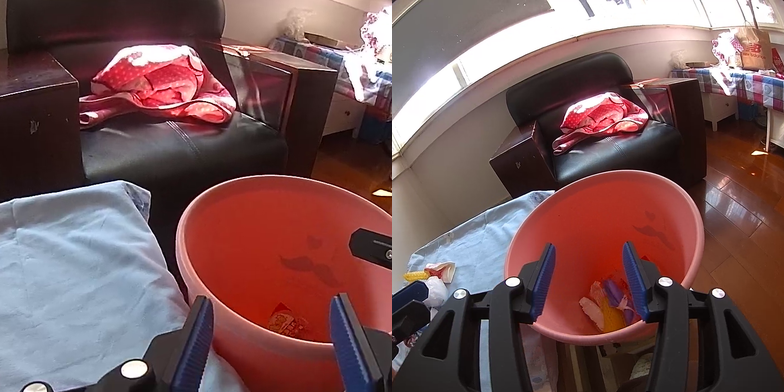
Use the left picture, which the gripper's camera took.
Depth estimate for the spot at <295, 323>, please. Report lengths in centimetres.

Approximately 40.3 centimetres.

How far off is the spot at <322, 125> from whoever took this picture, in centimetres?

Around 98.4 centimetres.

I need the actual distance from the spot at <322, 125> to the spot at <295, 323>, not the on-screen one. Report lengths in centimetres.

Looks like 74.0 centimetres.

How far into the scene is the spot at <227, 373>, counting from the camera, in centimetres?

Its depth is about 20.6 centimetres.

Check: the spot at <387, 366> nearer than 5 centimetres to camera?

no

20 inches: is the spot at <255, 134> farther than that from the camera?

yes

